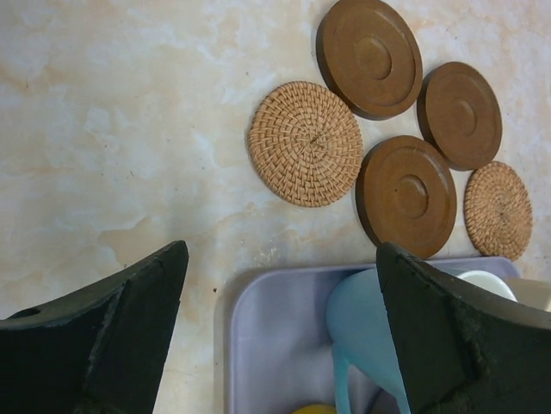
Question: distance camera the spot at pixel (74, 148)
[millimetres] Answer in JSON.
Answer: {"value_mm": 197}

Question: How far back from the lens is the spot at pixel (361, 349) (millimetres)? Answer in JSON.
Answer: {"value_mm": 201}

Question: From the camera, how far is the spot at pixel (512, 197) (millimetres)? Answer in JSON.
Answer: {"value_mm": 359}

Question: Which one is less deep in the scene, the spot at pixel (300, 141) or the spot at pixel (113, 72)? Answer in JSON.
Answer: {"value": "spot at pixel (113, 72)"}

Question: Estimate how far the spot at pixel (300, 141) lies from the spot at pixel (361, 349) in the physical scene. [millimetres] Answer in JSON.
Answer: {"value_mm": 149}

